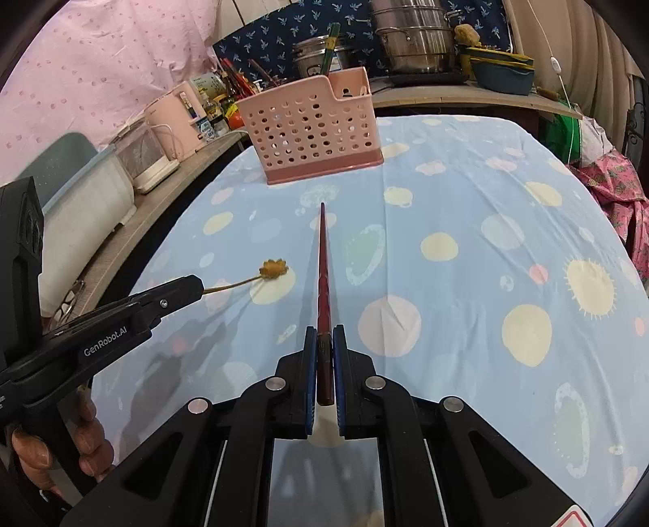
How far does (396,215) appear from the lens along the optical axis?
0.244 metres

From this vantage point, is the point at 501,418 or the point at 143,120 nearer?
the point at 501,418

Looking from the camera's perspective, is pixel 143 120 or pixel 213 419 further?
pixel 143 120

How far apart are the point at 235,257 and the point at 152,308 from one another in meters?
0.157

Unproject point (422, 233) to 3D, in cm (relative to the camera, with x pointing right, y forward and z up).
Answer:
(8.8, 21.9, 3.6)

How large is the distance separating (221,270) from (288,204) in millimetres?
120

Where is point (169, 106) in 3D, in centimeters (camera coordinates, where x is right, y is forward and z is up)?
(-47.8, 52.9, 50.9)

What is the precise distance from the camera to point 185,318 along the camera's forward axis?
0.234m

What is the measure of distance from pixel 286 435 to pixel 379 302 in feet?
0.446

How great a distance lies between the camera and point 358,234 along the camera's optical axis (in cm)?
24.1

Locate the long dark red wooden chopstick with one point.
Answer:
(323, 267)

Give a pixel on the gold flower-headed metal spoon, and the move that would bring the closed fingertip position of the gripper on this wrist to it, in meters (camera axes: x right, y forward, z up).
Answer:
(264, 274), offset (-0.061, 0.107, 0.035)

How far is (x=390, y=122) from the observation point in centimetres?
45.0

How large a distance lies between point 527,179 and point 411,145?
0.192 meters

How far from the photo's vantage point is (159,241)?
426mm

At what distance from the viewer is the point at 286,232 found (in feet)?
0.905

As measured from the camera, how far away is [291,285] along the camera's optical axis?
223mm

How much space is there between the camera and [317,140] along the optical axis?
311 mm

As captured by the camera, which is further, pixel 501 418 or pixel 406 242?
pixel 406 242
